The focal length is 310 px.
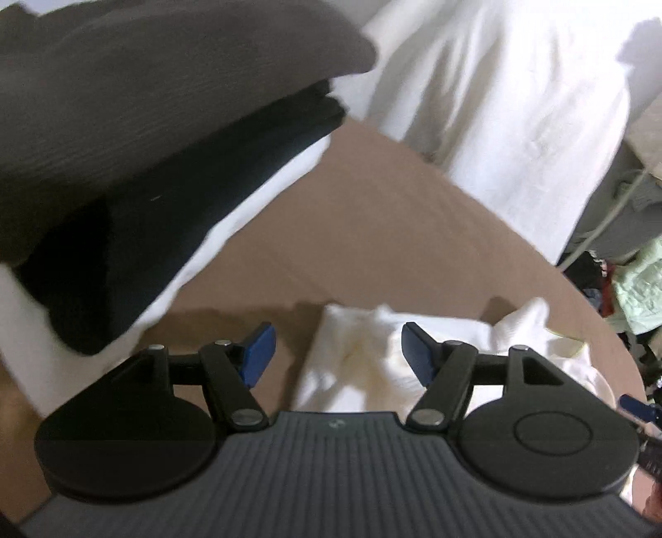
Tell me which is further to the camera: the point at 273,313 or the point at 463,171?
the point at 463,171

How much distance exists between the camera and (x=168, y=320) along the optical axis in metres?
0.17

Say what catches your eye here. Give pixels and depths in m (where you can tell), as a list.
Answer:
- white garment (364, 356)
- white draped cloth (497, 104): 0.571 m
- brown table (331, 232)

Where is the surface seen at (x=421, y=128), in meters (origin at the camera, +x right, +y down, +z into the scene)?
(0.222, -0.375, 0.711)

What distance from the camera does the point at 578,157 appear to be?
1.776ft

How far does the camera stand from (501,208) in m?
0.64

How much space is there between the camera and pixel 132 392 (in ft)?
0.21

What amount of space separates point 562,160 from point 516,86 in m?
0.21

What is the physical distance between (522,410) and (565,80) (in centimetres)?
83.7

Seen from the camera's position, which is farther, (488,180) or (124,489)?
(488,180)

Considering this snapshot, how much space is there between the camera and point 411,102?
0.69m

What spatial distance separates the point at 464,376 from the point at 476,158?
2.307ft

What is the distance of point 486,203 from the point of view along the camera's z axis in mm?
651

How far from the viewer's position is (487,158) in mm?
627

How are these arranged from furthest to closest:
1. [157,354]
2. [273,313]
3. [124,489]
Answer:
[273,313], [157,354], [124,489]

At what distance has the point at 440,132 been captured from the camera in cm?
68.4

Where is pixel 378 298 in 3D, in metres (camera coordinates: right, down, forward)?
(0.038, 0.022, 0.272)

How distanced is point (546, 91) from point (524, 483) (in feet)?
2.66
